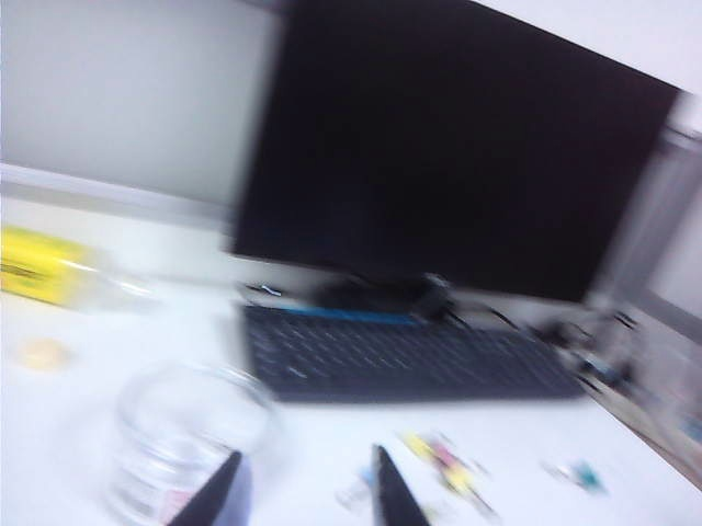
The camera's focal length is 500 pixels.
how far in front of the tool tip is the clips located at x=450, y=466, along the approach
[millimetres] Roughly 237 millimetres.
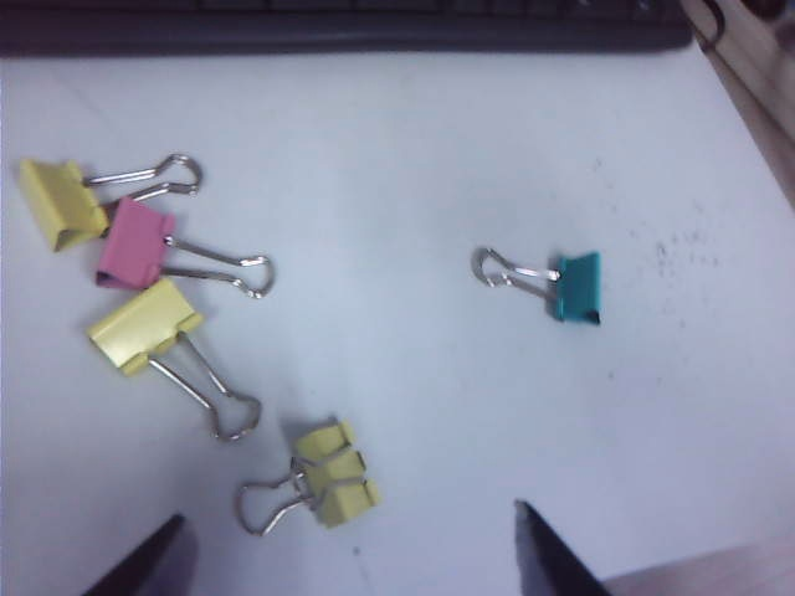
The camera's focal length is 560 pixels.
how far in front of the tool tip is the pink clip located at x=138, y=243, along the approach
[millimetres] Roughly 84 millimetres.
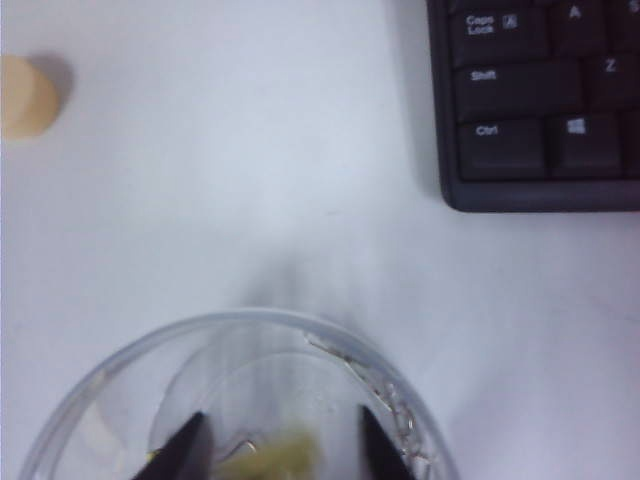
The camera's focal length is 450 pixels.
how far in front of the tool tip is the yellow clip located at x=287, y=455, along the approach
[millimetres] Roughly 34 millimetres.
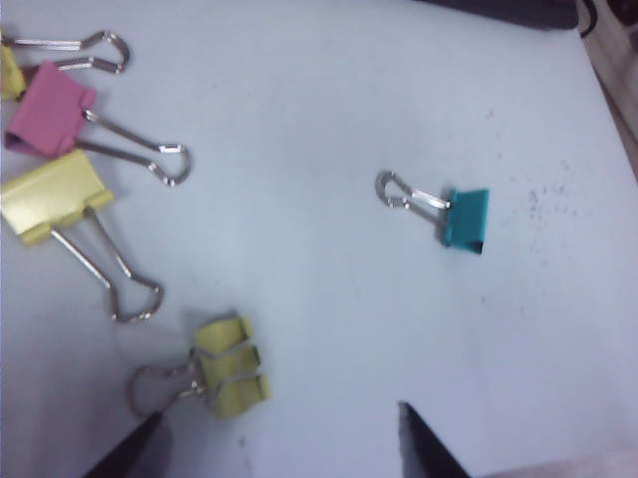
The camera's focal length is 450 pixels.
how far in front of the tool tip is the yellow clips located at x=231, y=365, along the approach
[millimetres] Roughly 29 millimetres.
